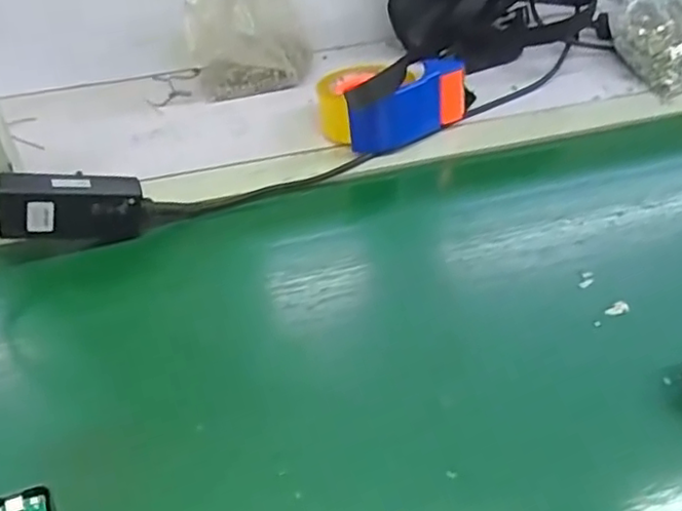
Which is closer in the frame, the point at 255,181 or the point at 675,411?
the point at 675,411

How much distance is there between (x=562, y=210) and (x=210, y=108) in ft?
1.314

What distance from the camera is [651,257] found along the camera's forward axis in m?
0.600

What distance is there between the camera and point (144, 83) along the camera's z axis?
82.0 centimetres

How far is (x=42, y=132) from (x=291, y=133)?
27.1cm

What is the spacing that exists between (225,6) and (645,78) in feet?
1.632

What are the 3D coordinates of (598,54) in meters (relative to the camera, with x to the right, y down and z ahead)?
(0.328, -0.256, 0.847)

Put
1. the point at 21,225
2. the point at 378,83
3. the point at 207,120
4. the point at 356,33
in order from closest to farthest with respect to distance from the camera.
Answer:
the point at 21,225, the point at 378,83, the point at 207,120, the point at 356,33

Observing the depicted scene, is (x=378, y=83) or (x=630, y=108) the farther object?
(x=630, y=108)

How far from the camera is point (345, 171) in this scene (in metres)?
0.681

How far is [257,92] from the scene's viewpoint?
0.794 metres

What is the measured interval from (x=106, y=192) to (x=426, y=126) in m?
0.336

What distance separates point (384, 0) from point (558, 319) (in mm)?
475

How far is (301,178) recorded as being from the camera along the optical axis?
26.21 inches

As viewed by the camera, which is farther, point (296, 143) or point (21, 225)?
point (296, 143)

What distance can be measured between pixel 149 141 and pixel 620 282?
1.622 ft

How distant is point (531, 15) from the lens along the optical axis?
35.16 inches

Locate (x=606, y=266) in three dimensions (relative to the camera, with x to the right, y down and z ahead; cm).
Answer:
(23.0, 0.9, 57.5)

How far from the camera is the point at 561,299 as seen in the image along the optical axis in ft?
1.836

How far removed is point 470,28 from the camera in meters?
0.884

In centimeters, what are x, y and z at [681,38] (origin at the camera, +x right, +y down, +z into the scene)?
(39.9, -25.4, 77.7)

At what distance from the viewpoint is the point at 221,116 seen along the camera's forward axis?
2.450ft

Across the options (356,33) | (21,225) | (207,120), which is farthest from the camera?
(356,33)
